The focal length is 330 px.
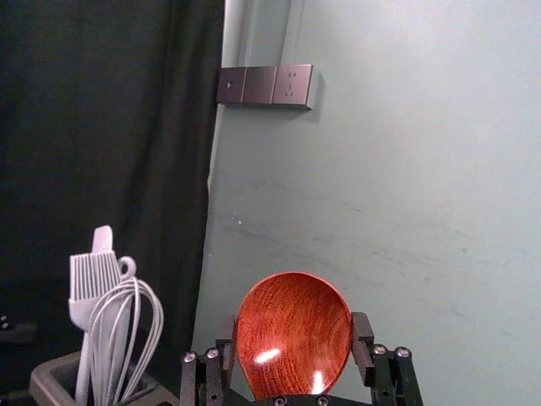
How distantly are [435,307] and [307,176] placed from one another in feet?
1.20

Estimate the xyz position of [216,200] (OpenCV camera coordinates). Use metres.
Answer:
(-0.144, -0.008, 0.903)

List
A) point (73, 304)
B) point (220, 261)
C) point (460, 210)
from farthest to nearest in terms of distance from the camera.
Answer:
1. point (220, 261)
2. point (460, 210)
3. point (73, 304)

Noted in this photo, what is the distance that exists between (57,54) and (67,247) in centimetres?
41.1

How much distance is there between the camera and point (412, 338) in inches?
24.65

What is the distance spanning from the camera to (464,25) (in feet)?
1.90

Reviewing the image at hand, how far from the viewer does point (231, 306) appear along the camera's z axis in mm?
869

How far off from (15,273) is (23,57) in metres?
0.44

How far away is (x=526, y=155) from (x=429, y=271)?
0.25m

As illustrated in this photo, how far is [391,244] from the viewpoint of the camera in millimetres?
649

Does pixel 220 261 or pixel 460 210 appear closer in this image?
pixel 460 210

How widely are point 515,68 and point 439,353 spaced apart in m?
0.51

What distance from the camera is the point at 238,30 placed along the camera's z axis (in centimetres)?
84.7

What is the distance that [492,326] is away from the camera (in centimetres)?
55.8

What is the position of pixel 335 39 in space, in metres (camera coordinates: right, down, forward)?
(0.140, -0.353, 0.711)

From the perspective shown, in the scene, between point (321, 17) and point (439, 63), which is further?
point (321, 17)

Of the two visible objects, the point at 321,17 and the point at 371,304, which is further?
the point at 321,17

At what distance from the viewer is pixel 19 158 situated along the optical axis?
656 mm

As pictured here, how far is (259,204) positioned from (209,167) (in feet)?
0.61

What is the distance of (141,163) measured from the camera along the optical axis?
0.81 metres

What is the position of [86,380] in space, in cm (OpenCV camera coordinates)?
(-13.4, 12.9, 24.0)

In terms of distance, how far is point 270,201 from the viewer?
805 millimetres

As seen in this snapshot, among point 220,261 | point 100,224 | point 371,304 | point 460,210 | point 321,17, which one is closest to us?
point 460,210
